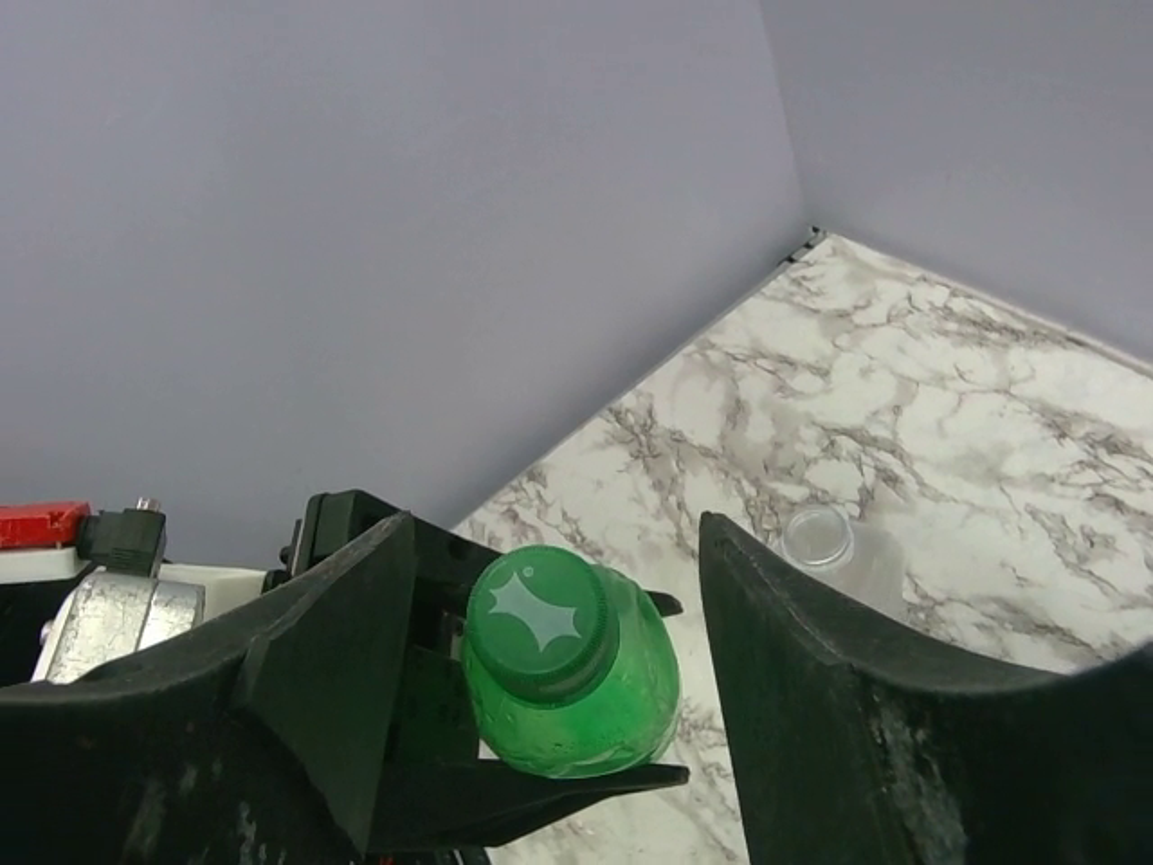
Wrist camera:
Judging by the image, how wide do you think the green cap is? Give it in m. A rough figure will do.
0.03m

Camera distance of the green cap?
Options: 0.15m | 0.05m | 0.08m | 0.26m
0.15m

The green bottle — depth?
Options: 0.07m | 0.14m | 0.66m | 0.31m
0.14m

